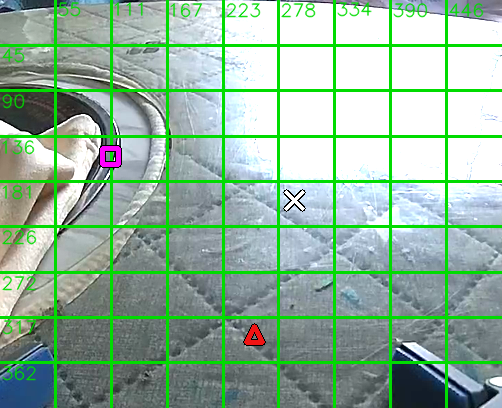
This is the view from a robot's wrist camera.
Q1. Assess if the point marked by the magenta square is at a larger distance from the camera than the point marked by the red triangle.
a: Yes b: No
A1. a

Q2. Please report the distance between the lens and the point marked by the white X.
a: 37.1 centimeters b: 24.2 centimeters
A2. b

